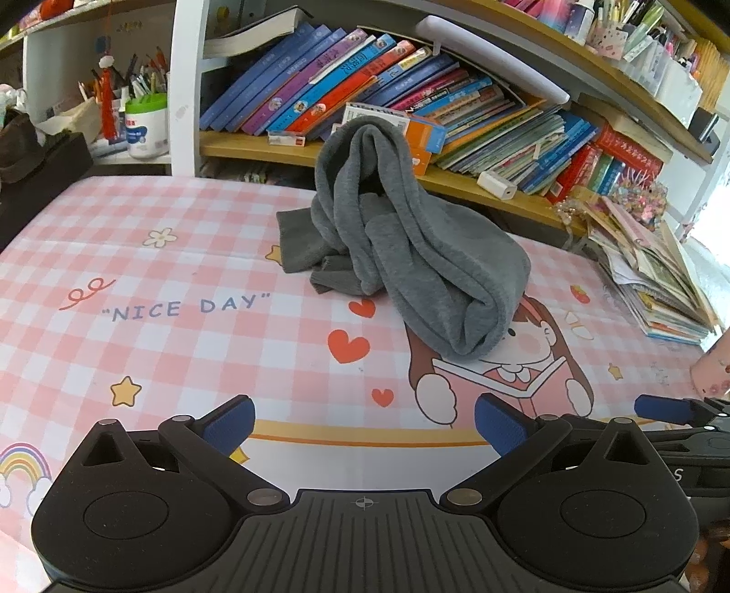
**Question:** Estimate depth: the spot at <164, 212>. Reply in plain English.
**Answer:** In this image, the depth of the spot at <164, 212> is roughly 34.5 cm.

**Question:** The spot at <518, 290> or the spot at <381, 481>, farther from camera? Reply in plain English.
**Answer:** In terms of distance to the camera, between the spot at <518, 290> and the spot at <381, 481> the larger belongs to the spot at <518, 290>.

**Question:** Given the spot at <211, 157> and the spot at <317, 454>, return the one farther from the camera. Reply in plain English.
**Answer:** Seen from the camera, of the spot at <211, 157> and the spot at <317, 454> the further one is the spot at <211, 157>.

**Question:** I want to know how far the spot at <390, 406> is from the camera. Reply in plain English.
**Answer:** From where the picture was taken, the spot at <390, 406> is about 24.1 cm away.

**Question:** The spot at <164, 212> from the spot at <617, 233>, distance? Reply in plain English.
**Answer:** distance from the spot at <164, 212> to the spot at <617, 233> is roughly 65.1 cm

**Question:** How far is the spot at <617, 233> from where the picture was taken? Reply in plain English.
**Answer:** Looking through the camera, the spot at <617, 233> is about 42.7 cm away.

